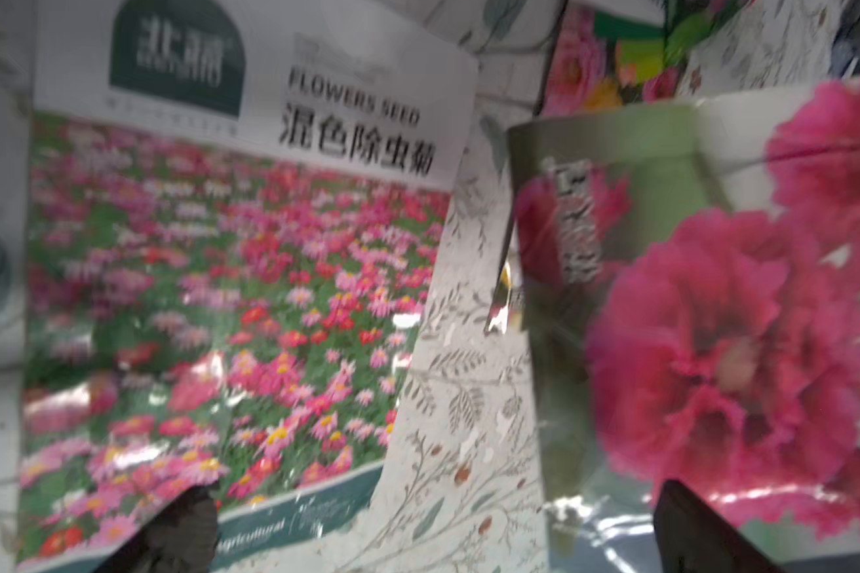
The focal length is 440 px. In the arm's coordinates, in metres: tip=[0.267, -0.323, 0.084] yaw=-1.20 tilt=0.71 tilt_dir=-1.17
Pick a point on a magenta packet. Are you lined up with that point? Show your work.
Magenta packet: pixel (750, 306)
Spot straight below the gripper: (293, 357)
Error right in the picture ≈ 0.072 m
Error up in the picture ≈ 0.033 m
Picture right, in the arm's axes = (cos(yaw), sin(yaw)) = (cos(-1.20), sin(-1.20)) = (0.362, -0.932)
Picture up, in the arm's axes = (-sin(yaw), cos(yaw)) = (0.932, 0.362)
Move = error right * picture right + error up * picture up = 0.072 * (0.362, -0.932) + 0.033 * (0.932, 0.362) = (0.057, -0.055) m
Goal = tip + move = (0.267, -0.323) + (0.057, -0.055) = (0.324, -0.378) m
Length of the move = sqrt(0.057^2 + (-0.055)^2) = 0.079 m
Lined up (within 0.02 m)? 0.079 >= 0.02, so no
